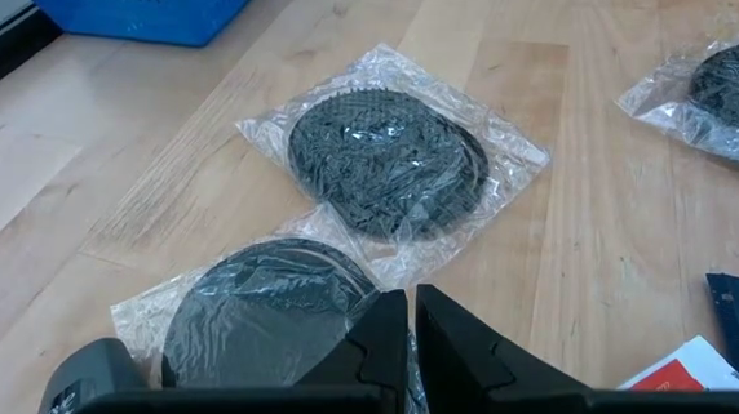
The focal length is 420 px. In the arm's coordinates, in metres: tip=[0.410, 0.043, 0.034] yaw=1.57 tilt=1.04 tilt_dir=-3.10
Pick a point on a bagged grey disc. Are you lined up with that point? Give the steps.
Bagged grey disc: at (261, 311)
Going straight down, the gripper lands at: (407, 355)
Error right in the picture ≈ -0.048 m
Error up in the picture ≈ 0.013 m
Picture right, in the arm's axes = (cos(yaw), sin(yaw)) = (cos(1.57), sin(1.57)) = (0.001, 1.000)
Picture up, in the arm's axes = (-sin(yaw), cos(yaw)) = (-1.000, 0.001)
Move = error right · picture right + error up · picture up = -0.048 · (0.001, 1.000) + 0.013 · (-1.000, 0.001) = (-0.013, -0.048) m
Target = tip + move = (0.410, 0.043) + (-0.013, -0.048) = (0.397, -0.005) m
Length of the move = √((-0.013)² + (-0.048)²) = 0.050 m
Lined up (within 0.02 m)? 0.050 ≥ 0.02, so no
